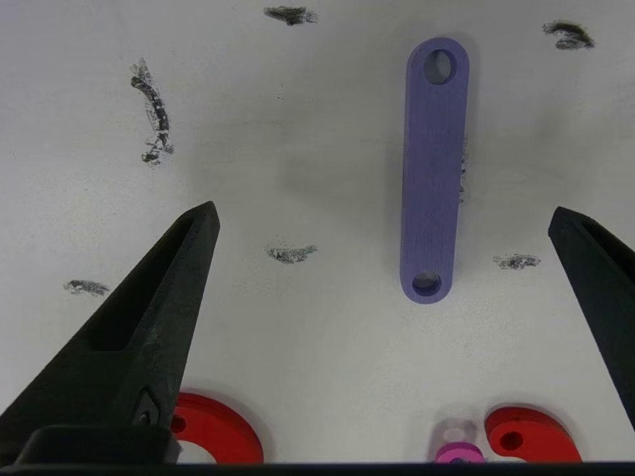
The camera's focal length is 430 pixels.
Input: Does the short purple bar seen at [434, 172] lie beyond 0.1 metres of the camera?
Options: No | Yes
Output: Yes
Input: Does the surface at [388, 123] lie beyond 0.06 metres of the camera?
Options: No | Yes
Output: Yes
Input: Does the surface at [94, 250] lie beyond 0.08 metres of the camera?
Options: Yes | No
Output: Yes
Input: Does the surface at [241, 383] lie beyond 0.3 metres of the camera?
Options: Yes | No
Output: No
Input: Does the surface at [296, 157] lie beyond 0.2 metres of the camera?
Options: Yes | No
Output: No
